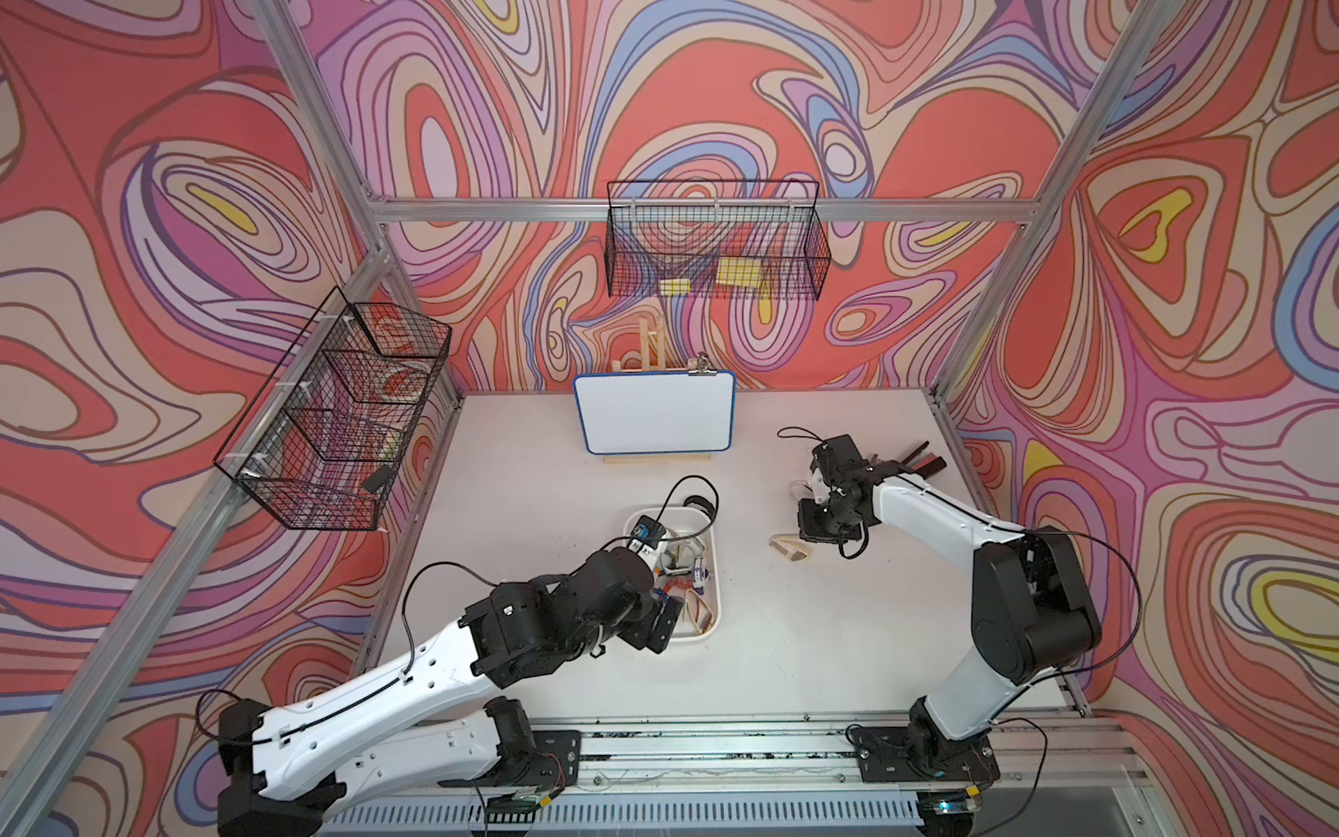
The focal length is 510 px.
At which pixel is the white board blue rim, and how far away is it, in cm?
(637, 411), 98.5 cm
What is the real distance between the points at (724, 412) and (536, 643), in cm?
61.6
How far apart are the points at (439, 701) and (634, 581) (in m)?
0.194
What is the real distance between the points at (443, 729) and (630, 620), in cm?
27.6
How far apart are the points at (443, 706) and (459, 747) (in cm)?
18.6
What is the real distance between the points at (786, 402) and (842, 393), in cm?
15.1
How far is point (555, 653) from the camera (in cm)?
47.0
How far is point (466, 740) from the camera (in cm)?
60.3
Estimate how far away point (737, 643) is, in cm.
86.1
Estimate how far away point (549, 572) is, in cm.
52.4
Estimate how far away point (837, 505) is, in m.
0.765
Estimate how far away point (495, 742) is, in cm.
62.7
